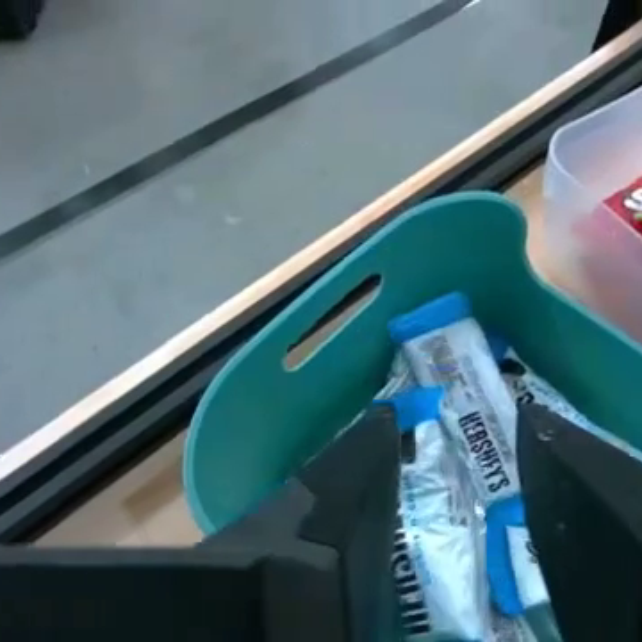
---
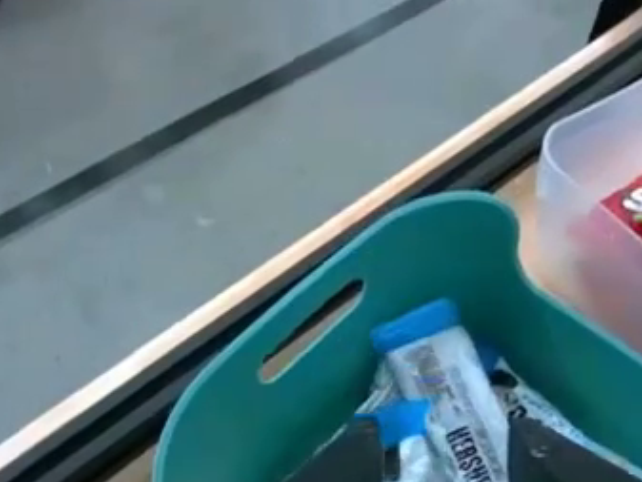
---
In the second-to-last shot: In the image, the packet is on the right.
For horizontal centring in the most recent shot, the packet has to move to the left.
